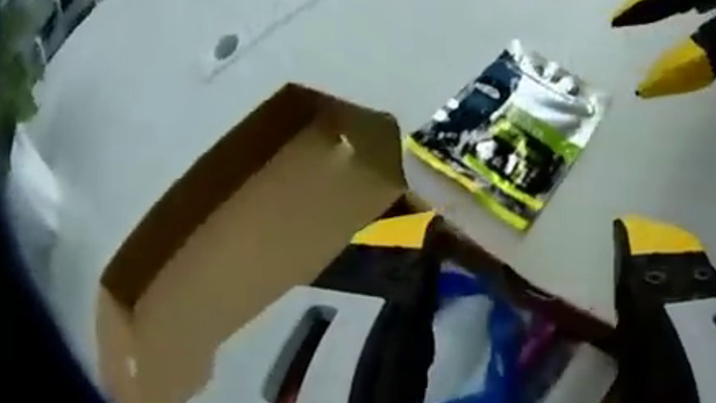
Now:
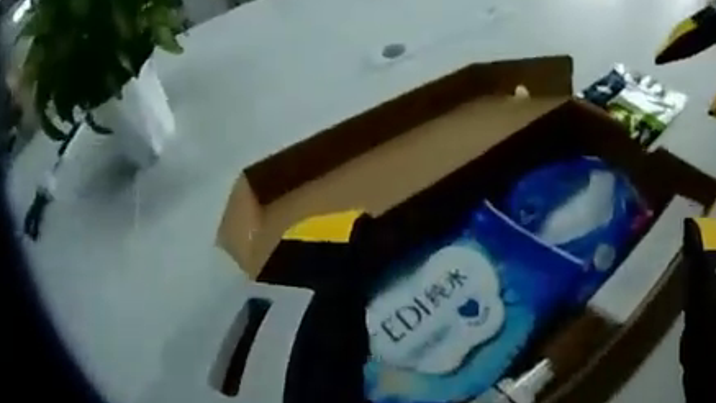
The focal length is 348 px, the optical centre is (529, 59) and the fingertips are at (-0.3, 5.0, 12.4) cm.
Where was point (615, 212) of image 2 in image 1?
[494, 356]
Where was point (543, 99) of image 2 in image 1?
[371, 173]
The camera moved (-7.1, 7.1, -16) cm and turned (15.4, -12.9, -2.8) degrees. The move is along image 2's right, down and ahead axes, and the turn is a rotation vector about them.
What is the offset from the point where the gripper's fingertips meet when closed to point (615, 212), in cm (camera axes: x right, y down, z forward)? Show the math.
In image 1: (494, 356)
Lens distortion: too large to triangulate
Depth by eye ~ 24.5 cm
Right of the camera ~ 6.6 cm
Down from the camera ~ 11.8 cm
From the fingertips = (right, down, depth) - fingertips = (6.6, 11.8, 24.5) - (-0.3, 5.0, 12.4) = (6.9, 6.8, 12.1) cm
Would closing now pinch that exact spot? no
